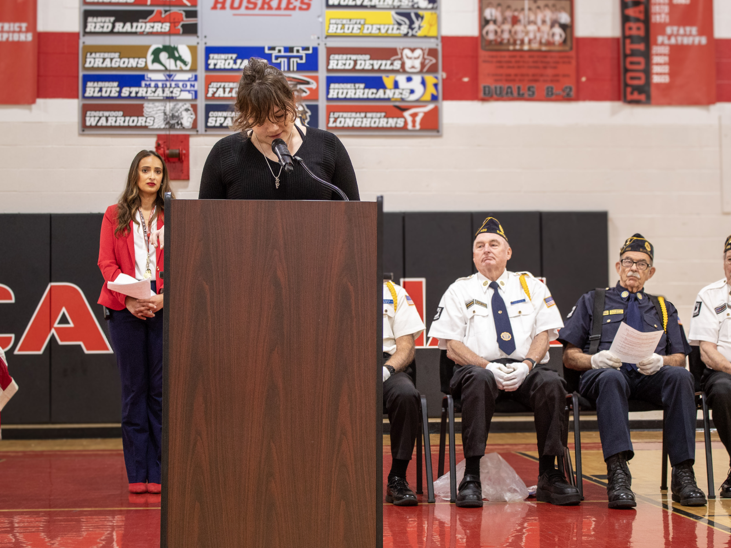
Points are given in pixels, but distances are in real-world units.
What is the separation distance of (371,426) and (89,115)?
17.7ft

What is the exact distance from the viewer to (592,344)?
3.84 metres

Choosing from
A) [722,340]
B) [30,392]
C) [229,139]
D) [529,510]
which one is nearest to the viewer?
[229,139]

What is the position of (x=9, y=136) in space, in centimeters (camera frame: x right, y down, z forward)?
(-290, -112, 641)

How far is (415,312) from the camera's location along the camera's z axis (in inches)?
153

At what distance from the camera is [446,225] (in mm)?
6315

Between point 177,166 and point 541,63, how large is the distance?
3.18 meters

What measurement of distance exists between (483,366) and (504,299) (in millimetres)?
415

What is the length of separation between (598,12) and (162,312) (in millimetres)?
4921

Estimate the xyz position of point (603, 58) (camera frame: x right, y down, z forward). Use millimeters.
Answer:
(2048, -1856, 6579)

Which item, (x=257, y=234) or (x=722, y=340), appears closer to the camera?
(x=257, y=234)

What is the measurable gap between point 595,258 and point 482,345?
289 cm

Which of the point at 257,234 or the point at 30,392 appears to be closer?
the point at 257,234

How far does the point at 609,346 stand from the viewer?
380 centimetres

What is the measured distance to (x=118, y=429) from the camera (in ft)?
20.2

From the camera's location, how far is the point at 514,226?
20.8 ft

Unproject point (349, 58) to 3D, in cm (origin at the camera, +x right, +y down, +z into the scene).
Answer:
(-13, -180, 645)

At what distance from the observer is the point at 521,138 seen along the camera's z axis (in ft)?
21.5

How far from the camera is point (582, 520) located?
122 inches

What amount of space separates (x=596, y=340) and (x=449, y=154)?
3.07 m

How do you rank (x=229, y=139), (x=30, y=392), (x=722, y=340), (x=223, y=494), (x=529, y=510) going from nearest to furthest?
(x=223, y=494)
(x=229, y=139)
(x=529, y=510)
(x=722, y=340)
(x=30, y=392)

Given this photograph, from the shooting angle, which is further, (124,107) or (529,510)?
(124,107)

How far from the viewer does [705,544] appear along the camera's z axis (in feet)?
8.85
